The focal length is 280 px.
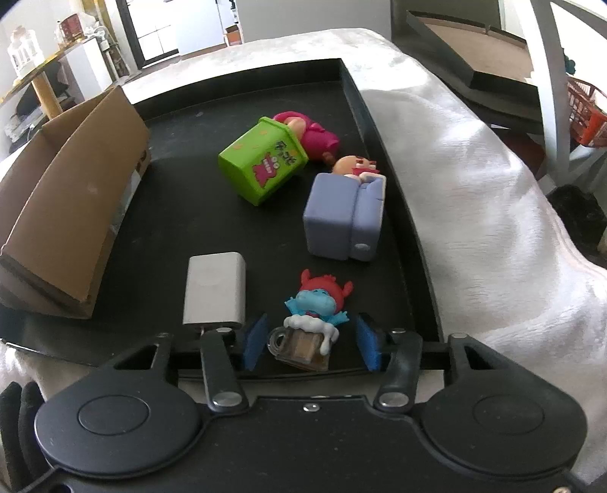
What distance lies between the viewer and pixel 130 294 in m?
0.172

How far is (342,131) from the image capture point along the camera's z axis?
0.247m

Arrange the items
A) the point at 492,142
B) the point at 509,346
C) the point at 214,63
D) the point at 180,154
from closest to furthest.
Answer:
the point at 509,346, the point at 492,142, the point at 180,154, the point at 214,63

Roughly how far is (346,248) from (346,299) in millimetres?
30

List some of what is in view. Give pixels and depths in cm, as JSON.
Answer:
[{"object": "cardboard box", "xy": [76, 182], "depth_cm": 13.5}, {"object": "green box toy", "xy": [262, 163], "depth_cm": 17.7}, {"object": "mug", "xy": [313, 303], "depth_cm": 12.5}, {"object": "grey rectangular block", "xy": [216, 292], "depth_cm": 15.1}, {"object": "purple block toy", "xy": [342, 216], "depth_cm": 14.7}, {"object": "tray", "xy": [171, 228], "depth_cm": 20.2}]

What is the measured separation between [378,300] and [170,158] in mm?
238

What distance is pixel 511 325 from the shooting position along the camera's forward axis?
0.126 meters

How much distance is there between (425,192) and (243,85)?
0.258 metres

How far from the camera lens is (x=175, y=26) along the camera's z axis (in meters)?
1.732

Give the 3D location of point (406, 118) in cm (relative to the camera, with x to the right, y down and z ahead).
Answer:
(9.4, -13.0, 24.8)

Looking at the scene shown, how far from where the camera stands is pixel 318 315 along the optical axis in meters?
0.125

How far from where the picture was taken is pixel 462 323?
134mm

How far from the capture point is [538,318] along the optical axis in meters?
0.116

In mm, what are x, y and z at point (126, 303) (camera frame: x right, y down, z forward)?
(-131, 39, 168)

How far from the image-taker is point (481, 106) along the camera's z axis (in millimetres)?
333

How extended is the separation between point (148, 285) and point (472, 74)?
480 millimetres

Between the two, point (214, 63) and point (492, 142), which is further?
point (214, 63)

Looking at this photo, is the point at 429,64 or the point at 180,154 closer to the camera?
the point at 180,154
